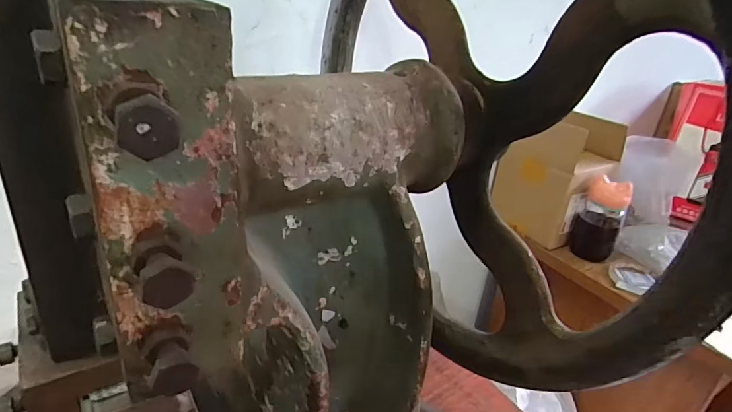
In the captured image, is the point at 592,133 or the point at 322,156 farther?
the point at 592,133

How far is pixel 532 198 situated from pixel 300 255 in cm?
63.2

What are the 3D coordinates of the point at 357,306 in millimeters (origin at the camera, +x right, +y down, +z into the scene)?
(-8, 85, 383)

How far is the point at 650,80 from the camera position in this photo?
39.23 inches

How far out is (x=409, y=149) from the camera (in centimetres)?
29.3

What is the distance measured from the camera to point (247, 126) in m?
0.231

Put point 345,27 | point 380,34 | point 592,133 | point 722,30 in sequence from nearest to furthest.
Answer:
point 722,30, point 345,27, point 380,34, point 592,133

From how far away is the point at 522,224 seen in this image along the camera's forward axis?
2.865 ft

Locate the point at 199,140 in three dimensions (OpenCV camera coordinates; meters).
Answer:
(-0.061, -0.024, 0.167)

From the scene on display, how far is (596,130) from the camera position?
87.8 cm

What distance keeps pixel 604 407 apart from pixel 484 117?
0.795 metres

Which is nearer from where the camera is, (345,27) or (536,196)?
(345,27)

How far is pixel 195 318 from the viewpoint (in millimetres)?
198

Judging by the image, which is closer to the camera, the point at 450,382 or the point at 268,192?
the point at 268,192

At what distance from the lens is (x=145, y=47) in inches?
5.70

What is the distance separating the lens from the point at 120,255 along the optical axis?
0.169 meters

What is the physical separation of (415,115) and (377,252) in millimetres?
124

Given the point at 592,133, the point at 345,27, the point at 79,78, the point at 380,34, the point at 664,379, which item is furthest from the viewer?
the point at 592,133

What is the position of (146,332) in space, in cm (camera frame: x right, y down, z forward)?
(-9.1, 5.2, 18.8)

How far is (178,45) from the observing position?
150 mm

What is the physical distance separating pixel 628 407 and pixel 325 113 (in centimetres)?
86.2

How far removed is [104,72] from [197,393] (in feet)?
1.030

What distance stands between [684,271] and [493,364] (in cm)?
17.7
